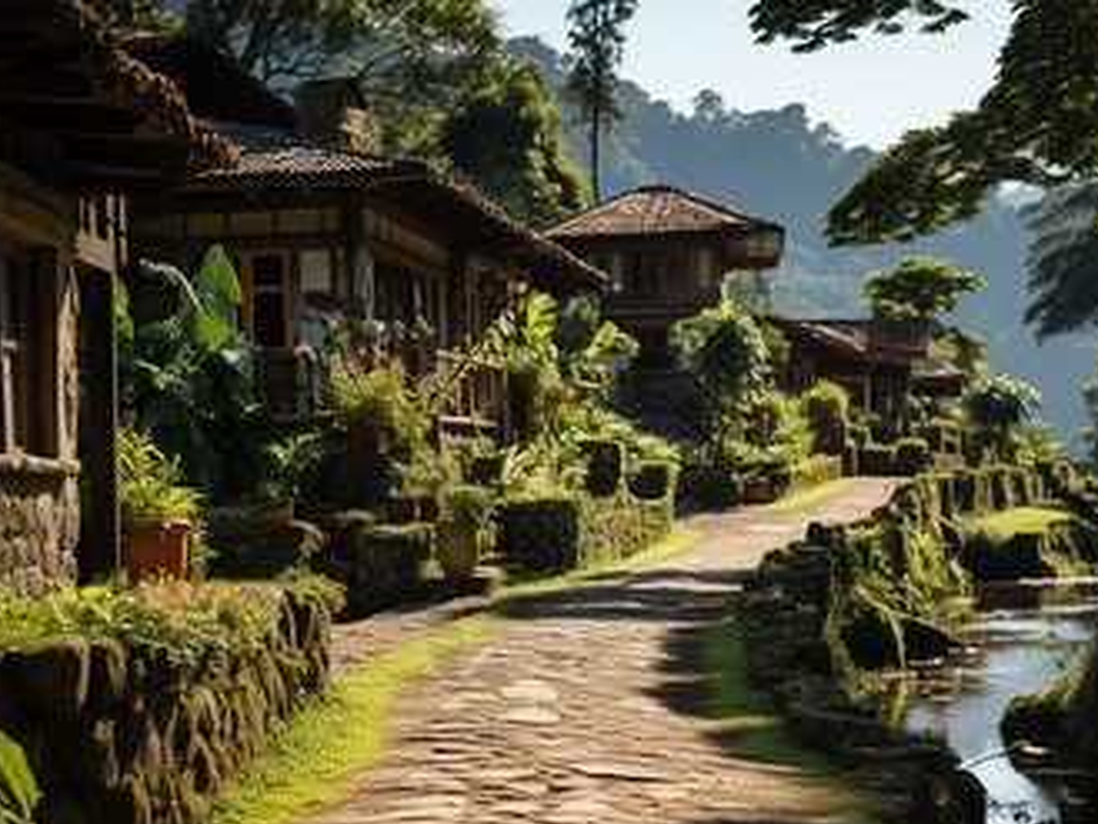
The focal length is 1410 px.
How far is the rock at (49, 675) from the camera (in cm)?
501.2
